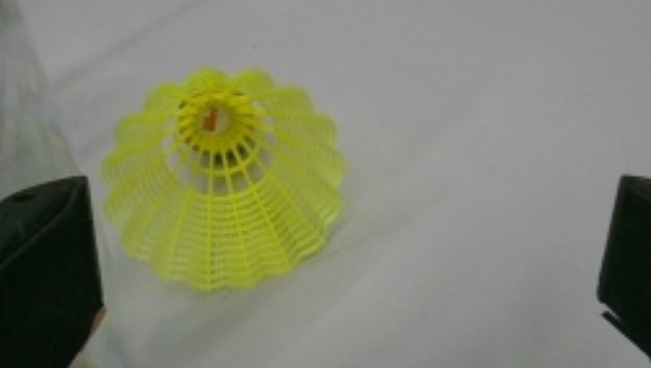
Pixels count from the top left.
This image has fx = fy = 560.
Guess how far the spot at pixel (258, 348) is from the lens. (in centimeters) -> About 15.1 centimeters.
Guess how far the spot at pixel (1, 138) is from the lens. (in centimeters) -> About 24.6 centimeters.
Guess how far the spot at pixel (198, 206) is from the lens. (in centimeters) -> About 18.0 centimeters.
Guess how far the spot at pixel (182, 208) is from the lens. (in centimeters) -> About 17.5 centimeters.
Guess how far the spot at pixel (517, 37) is from the lens. (in centimeters) -> About 22.9 centimeters.
